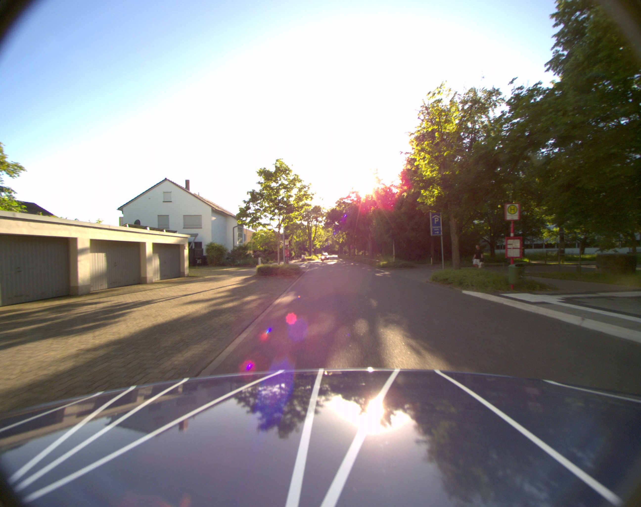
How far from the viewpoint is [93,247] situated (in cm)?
829

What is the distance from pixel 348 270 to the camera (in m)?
21.5

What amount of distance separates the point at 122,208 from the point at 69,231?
72.0 ft

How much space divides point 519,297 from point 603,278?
6.16 meters

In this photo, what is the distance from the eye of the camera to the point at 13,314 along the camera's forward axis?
574cm

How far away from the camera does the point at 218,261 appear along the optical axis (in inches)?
907

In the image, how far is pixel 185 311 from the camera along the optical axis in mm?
6482

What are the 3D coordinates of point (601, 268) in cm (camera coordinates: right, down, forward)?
(1384, 63, 1113)

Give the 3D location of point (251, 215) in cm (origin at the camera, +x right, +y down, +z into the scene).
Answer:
(-510, -288, 1630)

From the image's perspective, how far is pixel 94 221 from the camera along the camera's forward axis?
7019cm

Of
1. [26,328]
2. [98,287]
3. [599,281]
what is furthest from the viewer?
[599,281]

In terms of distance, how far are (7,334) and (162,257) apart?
7.73 meters

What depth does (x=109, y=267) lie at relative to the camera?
350 inches

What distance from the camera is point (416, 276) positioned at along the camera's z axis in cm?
1587

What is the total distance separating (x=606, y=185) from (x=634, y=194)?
1.86 metres

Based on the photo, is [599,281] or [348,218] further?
[348,218]

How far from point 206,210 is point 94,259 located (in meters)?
17.3

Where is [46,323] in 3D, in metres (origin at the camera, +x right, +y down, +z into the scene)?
(-6.41, 1.58, 5.24)

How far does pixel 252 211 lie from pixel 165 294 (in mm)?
8456

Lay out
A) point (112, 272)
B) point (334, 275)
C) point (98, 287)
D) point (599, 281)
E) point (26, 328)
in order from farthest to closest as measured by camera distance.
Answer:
1. point (334, 275)
2. point (599, 281)
3. point (112, 272)
4. point (98, 287)
5. point (26, 328)

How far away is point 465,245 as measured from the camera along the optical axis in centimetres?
3383

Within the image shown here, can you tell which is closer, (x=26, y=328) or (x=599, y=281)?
(x=26, y=328)

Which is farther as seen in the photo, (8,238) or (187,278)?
(187,278)
